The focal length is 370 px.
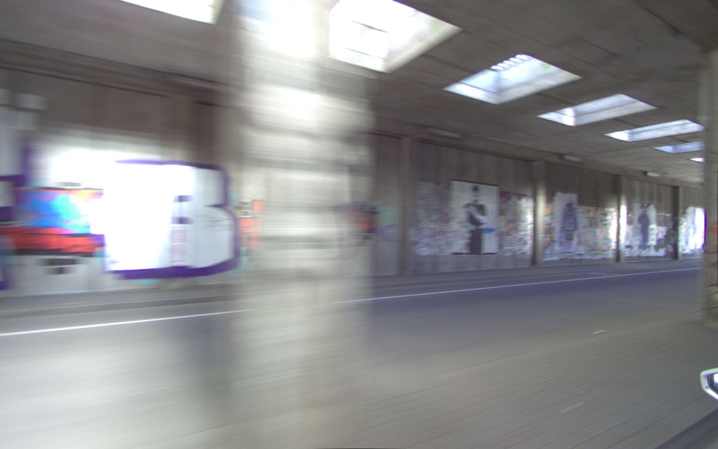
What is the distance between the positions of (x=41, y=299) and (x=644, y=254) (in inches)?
1070

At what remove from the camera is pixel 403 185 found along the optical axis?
40.8ft

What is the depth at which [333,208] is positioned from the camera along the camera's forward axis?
1943 millimetres

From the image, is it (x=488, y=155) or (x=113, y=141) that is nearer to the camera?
(x=113, y=141)

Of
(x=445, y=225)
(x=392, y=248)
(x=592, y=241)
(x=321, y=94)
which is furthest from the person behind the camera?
(x=592, y=241)

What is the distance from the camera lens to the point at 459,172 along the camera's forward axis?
46.0 ft

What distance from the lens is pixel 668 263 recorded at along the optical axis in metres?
18.4

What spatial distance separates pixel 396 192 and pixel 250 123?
10.9 m

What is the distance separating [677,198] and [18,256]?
32.1 meters

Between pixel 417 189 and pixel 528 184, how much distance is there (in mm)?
6201

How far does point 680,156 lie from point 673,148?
1759mm

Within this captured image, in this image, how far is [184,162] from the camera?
29.4 ft

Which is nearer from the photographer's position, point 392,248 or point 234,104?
point 234,104

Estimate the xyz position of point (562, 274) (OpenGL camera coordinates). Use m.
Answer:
(7.28, -1.64, -13.31)

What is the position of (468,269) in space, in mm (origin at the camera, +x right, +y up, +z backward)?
(3907, -1497, -13510)

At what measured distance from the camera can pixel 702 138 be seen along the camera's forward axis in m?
5.86

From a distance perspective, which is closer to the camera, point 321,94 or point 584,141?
point 321,94

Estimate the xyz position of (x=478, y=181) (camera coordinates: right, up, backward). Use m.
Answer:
(4.62, 1.73, -14.60)

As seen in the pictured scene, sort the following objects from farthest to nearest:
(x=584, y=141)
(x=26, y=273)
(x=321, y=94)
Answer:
(x=584, y=141), (x=26, y=273), (x=321, y=94)

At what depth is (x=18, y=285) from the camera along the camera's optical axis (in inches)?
300

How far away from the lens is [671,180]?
23.0 m

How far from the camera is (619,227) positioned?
64.8ft

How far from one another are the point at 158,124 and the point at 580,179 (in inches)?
716
